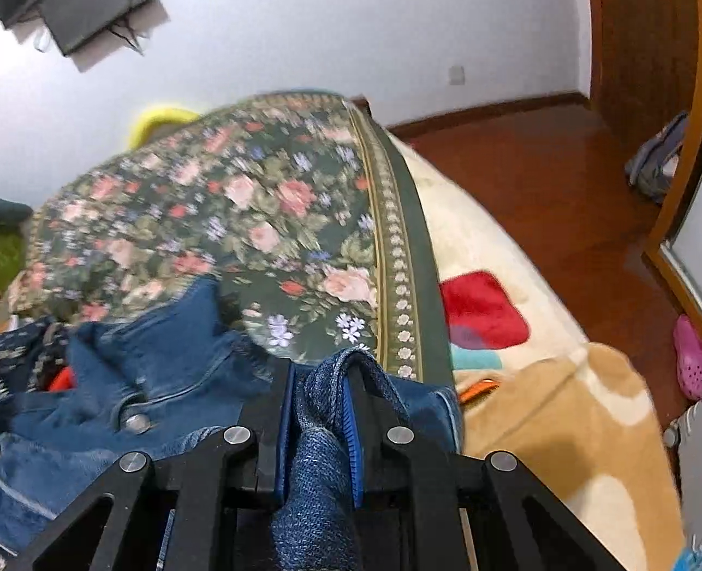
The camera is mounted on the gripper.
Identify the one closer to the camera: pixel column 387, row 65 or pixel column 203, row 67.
pixel column 203, row 67
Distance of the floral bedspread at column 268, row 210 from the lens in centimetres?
38.5
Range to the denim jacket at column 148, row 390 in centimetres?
22.5
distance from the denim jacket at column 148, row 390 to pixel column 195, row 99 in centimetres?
118.3
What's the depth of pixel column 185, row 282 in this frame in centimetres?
30.7
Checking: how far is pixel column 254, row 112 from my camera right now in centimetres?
49.4
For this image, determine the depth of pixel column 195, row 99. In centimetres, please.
101.7
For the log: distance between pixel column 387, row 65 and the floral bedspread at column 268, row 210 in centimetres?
110.2
